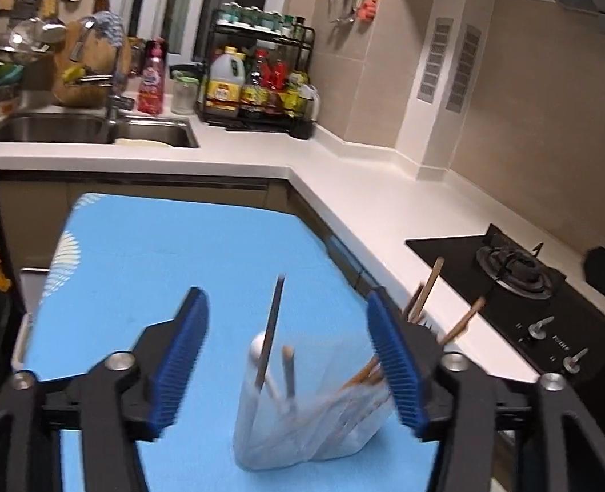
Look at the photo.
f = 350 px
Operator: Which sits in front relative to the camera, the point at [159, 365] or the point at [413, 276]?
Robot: The point at [159, 365].
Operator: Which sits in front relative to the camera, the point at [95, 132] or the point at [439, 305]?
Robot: The point at [439, 305].
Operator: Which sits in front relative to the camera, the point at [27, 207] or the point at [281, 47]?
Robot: The point at [27, 207].
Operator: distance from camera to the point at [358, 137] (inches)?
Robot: 44.1 inches.
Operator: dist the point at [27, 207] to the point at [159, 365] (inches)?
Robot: 36.4 inches.
